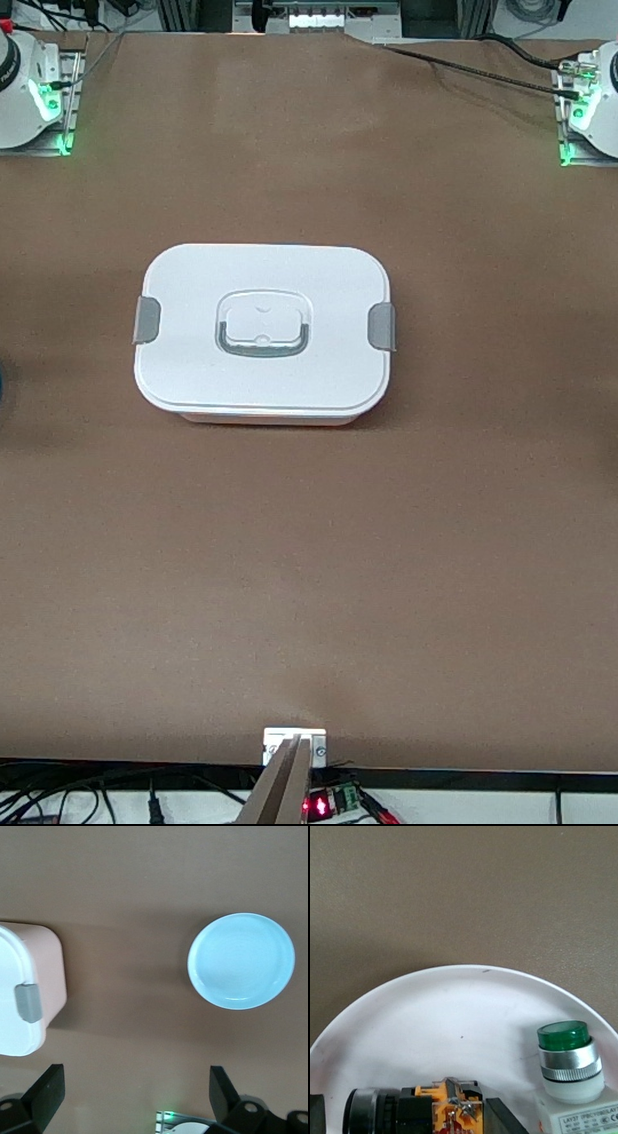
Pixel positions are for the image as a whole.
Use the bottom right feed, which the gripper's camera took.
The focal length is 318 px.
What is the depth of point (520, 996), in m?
0.163
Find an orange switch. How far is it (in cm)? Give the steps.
Position in the image: (425, 1128)
Edge pixels: (342, 1131), (483, 1124)
Size in pixels = √((483 - 342)² + (1131 - 1124)²) = 141 px
Real size ≈ 6.3 cm
Depth = focal length · real size / size in pixels = 318 · 6.3 / 141 = 14.2 cm
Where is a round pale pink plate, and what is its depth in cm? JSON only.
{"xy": [432, 1021], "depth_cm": 17.1}
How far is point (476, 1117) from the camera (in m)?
0.144
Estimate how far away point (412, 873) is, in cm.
16.9
